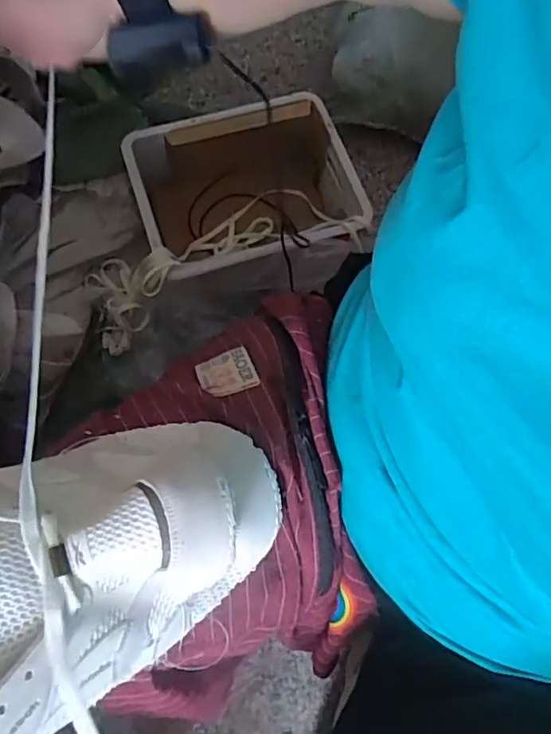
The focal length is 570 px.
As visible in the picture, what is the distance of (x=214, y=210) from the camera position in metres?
0.889

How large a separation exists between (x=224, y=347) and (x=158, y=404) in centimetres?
7.5

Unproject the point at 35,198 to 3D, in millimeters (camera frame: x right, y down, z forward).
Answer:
(-353, -248, 834)

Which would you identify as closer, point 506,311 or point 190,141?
point 506,311

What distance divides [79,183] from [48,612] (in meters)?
0.713

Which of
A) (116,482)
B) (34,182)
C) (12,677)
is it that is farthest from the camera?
(34,182)

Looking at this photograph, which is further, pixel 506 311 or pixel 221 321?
pixel 221 321

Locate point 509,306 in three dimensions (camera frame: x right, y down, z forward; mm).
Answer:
(90, -23, 218)

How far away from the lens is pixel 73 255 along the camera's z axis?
0.832 m

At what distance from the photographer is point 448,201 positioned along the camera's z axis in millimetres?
231

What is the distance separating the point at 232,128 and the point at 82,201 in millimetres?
250

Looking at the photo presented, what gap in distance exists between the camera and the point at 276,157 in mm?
853

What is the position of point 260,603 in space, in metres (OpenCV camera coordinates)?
(-0.009, 0.151, 0.362)

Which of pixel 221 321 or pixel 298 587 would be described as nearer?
pixel 298 587

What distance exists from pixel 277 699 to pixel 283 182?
0.731 m

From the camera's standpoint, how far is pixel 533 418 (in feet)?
0.715

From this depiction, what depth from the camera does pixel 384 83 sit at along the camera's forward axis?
0.910m

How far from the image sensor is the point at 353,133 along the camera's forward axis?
963 millimetres

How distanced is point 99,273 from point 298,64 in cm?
53.6

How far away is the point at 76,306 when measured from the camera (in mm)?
811

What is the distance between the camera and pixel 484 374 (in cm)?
22.8

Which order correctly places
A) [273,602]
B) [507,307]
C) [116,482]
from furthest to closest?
[273,602] → [116,482] → [507,307]

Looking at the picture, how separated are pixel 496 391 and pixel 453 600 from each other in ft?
0.546
